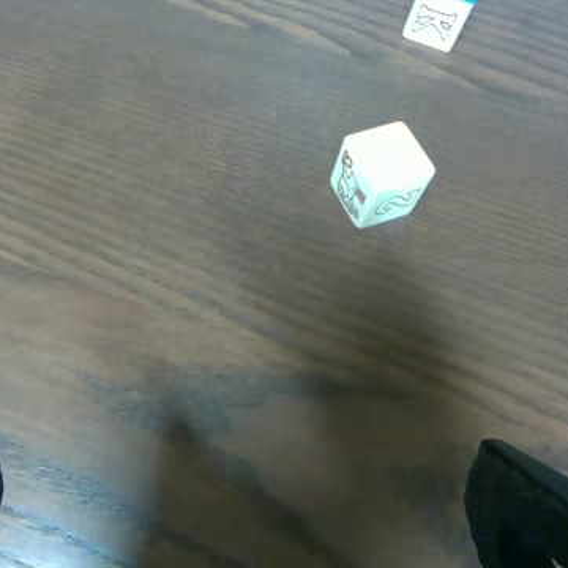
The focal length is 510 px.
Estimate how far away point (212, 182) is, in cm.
23.7
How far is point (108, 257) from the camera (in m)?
0.217
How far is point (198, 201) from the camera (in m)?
0.232
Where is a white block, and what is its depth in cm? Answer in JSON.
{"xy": [385, 171], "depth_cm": 20.8}
